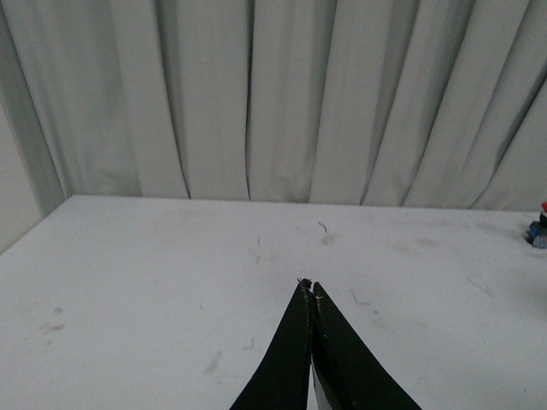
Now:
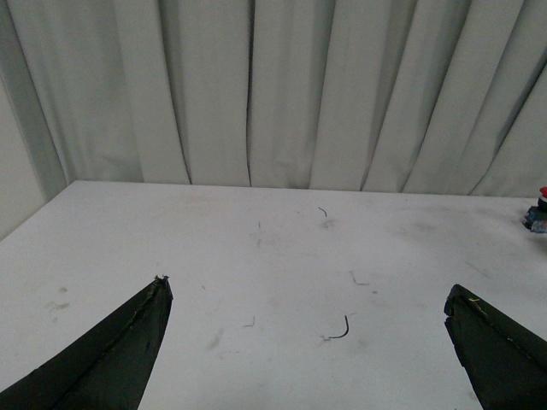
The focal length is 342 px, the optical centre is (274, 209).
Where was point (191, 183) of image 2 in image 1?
[189, 197]
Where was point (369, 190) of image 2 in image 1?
[370, 205]
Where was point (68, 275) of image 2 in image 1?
[64, 294]
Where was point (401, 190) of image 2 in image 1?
[401, 204]
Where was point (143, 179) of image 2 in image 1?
[141, 194]
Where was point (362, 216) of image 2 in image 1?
[363, 231]
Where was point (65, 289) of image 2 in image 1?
[60, 310]
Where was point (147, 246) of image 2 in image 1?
[144, 263]
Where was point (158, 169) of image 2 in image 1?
[157, 183]
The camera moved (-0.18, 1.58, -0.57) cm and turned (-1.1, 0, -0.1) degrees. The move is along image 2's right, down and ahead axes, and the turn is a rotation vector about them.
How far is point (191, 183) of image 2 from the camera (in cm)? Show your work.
In image 1: (189, 197)
Lens distortion: small
With the camera's turn undone = (189, 197) rotated by (1.1, 0, 0.1) degrees = (189, 190)
Parallax in y = 190 − 183 = 7 px, too small to triangulate
Depth ≈ 69.9 cm
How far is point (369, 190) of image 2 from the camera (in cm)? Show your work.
In image 1: (370, 205)
Lens distortion: small
With the camera's turn undone = (370, 205) rotated by (1.1, 0, 0.1) degrees = (370, 199)
Parallax in y = 199 − 190 = 9 px, too small to triangulate
Depth ≈ 70.0 cm
